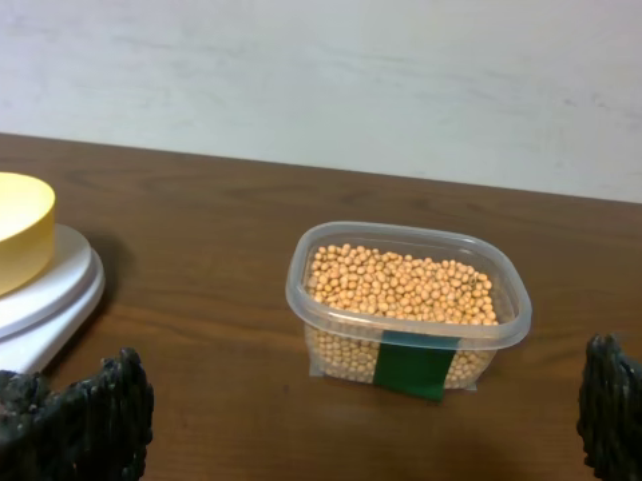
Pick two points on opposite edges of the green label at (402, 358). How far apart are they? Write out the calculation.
True size: about 4.6 cm
Opposite edges: (378, 352), (447, 369)
Apparent size = sqrt((447 - 378)^2 + (369 - 352)^2) = 71 px
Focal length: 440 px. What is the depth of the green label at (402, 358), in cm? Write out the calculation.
Depth = focal length * true size / apparent size = 440 * 4.6 / 71 = 28.5 cm
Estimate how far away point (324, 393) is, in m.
0.290
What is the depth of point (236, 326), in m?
0.334
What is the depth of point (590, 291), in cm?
43.0
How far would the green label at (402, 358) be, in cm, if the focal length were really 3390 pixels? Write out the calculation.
Depth = focal length * true size / apparent size = 3390 * 4.6 / 71 = 219.6 cm
